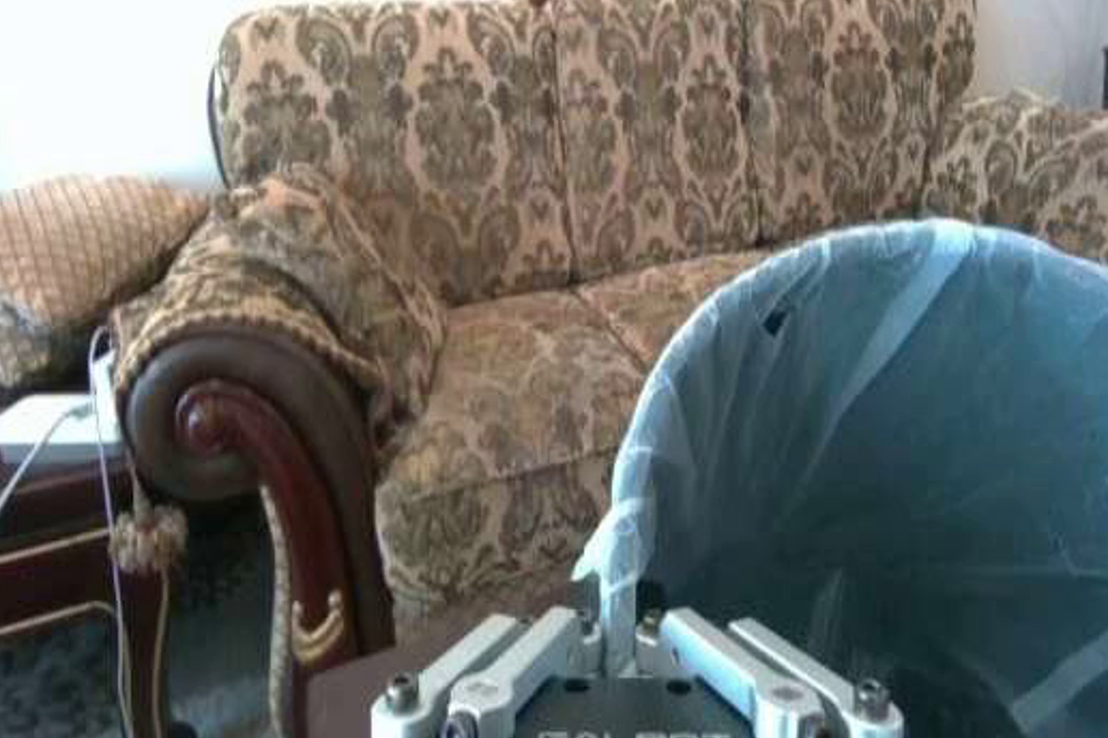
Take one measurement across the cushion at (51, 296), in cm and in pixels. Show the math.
True size: about 34.1 cm
Edge pixels: (21, 189), (70, 361)
Size in the image = sqrt((70 - 21)^2 + (361 - 189)^2) = 179 px
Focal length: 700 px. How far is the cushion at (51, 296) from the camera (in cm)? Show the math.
Distance = focal length * true size / size in the image = 700 * 34.1 / 179 = 133.4 cm
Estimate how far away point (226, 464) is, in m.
1.040
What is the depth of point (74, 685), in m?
1.456
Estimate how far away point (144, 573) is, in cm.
107.1
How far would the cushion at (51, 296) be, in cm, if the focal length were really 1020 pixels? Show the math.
Distance = focal length * true size / size in the image = 1020 * 34.1 / 179 = 194.3 cm
